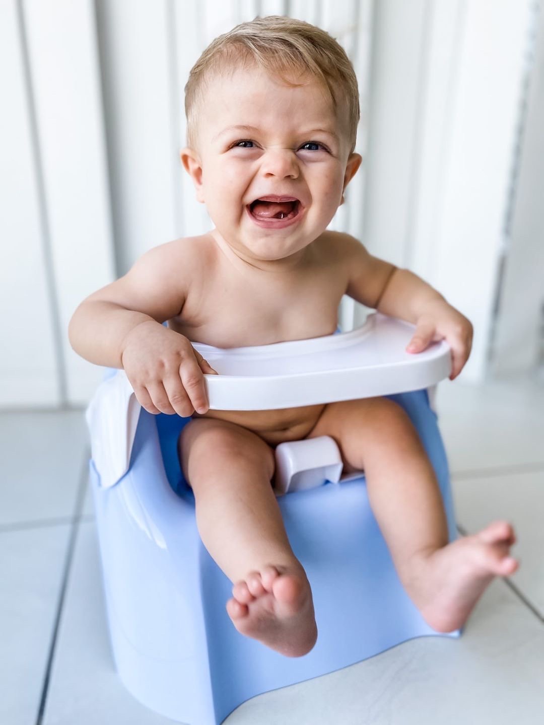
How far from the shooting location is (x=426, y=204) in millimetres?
1179

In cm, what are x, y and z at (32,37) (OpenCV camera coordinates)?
(-34, -47, 94)

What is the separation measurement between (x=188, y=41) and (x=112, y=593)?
807 millimetres

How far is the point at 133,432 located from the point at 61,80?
0.65 m

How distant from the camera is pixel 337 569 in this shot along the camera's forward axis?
0.57m

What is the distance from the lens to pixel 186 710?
542mm

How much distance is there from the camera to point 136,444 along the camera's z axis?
0.57m

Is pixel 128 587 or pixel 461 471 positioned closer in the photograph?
pixel 128 587

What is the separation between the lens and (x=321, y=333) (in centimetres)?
64

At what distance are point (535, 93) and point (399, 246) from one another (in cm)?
33

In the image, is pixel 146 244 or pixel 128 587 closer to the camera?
pixel 128 587

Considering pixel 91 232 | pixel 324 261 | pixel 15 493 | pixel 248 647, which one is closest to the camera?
pixel 248 647

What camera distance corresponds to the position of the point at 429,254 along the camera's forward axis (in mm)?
1207

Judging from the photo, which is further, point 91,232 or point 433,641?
point 91,232

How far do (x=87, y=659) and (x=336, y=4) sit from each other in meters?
0.95

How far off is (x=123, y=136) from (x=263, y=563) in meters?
0.79

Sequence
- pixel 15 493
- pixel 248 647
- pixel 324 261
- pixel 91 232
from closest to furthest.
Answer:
pixel 248 647 → pixel 324 261 → pixel 15 493 → pixel 91 232

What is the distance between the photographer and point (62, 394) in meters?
1.13

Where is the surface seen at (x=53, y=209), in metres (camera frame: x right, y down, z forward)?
(-0.34, -0.24, 1.02)

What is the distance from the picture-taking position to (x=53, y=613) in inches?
26.0

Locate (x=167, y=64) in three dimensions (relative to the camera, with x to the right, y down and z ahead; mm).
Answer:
(-158, -454, 998)

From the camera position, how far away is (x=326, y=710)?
1.80 feet

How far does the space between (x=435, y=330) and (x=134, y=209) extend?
637 millimetres
